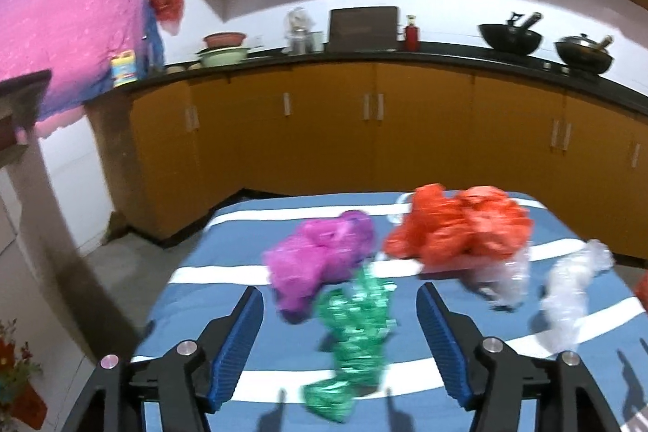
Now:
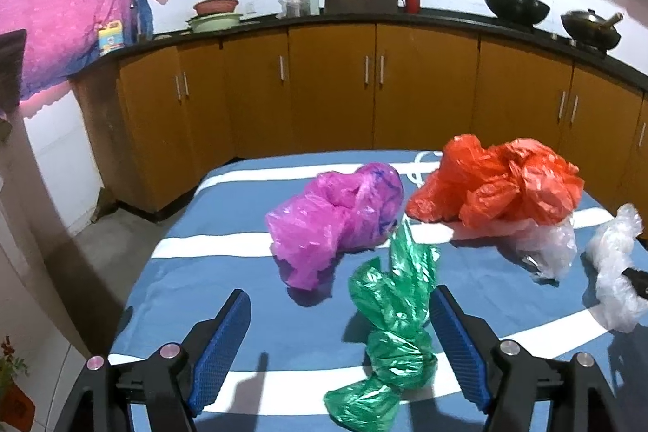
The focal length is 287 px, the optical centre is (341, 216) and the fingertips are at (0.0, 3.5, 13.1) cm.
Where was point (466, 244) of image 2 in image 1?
[431, 277]
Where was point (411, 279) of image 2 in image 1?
[369, 305]
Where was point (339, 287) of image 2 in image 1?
[317, 310]
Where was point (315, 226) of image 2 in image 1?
[301, 262]
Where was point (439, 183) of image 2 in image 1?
[411, 224]
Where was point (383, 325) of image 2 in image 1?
[344, 337]
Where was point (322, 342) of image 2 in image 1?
[301, 351]
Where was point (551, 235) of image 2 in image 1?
[504, 269]
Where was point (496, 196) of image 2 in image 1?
[451, 238]
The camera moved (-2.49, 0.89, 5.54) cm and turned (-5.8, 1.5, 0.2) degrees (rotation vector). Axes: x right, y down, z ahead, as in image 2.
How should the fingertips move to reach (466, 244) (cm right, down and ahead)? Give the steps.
Match in image 1: (431, 277)
Lens distortion: too large to triangulate
Depth ≈ 23.9 cm
Right of the camera ≈ 11.2 cm
Down from the camera ≈ 2.5 cm
From the fingertips = (right, down, depth) − fingertips = (11.2, 2.5, 23.9) − (0.0, 3.5, 13.1) = (11.2, -1.0, 10.8) cm
Between the fingers? no
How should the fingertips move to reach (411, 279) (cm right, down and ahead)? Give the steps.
Match in image 1: (369, 305)
Lens distortion: small
Corrected for the turn = (369, 305) rotated by (5.8, -1.5, -0.2) degrees = (361, 274)
Disparity in x = 361 − 411 = -50 px
Pixels from centre = 361 − 341 = 20 px
Depth = (focal length × move right − pixels from centre × move ahead) / disparity = (287 × (-2.49) − 20 × 5.54) / (-50) = (-714.63 − 110.8) / (-50) = -825.43 / (-50) = 16.5 cm
Right of the camera ≈ 4.2 cm
Down from the camera ≈ 3.8 cm
From the fingertips = (right, down, depth) − fingertips = (4.2, 3.8, 16.5) − (0.0, 3.5, 13.1) = (4.2, 0.3, 3.4) cm
Between the fingers? no
